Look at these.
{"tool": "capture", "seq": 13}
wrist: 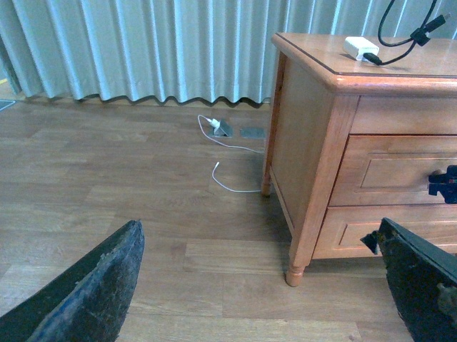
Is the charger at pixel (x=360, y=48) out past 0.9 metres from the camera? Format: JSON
{"answer": false}
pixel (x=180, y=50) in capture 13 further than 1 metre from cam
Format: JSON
{"answer": true}
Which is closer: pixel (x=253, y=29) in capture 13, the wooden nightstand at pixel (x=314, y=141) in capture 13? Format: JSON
{"answer": "wooden nightstand at pixel (x=314, y=141) in capture 13"}
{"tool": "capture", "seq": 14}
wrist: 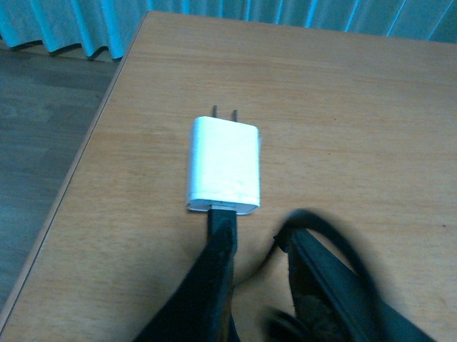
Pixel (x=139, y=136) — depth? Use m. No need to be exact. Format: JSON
{"answer_m": 0.2}
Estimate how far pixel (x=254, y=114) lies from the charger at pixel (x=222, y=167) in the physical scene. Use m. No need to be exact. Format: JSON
{"answer_m": 0.1}
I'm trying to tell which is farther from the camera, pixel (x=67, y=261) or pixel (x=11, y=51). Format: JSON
{"answer": "pixel (x=11, y=51)"}
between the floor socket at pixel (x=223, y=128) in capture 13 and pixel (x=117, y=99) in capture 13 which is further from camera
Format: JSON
{"answer": "pixel (x=117, y=99) in capture 13"}
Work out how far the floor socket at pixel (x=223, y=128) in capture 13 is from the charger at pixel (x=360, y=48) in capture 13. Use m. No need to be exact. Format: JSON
{"answer_m": 1.0}
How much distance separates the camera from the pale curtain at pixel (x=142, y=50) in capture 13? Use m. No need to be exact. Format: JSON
{"answer_m": 1.5}
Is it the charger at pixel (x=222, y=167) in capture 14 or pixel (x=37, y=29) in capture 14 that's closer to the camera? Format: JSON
{"answer": "charger at pixel (x=222, y=167) in capture 14"}
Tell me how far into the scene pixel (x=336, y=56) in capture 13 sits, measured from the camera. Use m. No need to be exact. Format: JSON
{"answer_m": 0.5}
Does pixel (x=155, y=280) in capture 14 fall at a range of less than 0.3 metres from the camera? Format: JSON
{"answer": true}
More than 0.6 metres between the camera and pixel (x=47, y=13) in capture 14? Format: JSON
{"answer": true}
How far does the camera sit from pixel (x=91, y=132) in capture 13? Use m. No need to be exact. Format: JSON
{"answer_m": 1.3}
